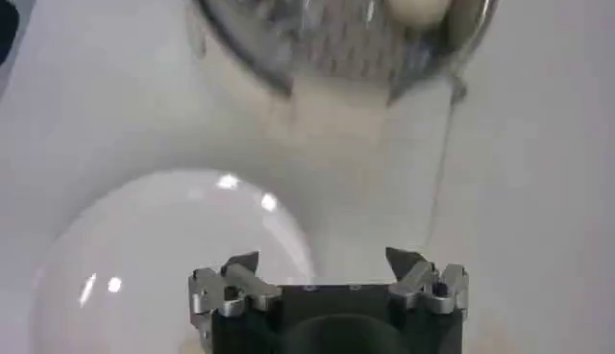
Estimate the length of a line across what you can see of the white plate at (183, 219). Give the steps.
True size ≈ 29.0 cm
Edge pixels: (46, 262), (309, 262)
Size in the image = 309 - 46 = 263 px
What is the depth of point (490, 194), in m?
0.579
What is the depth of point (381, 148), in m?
0.499
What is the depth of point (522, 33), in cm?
61.3
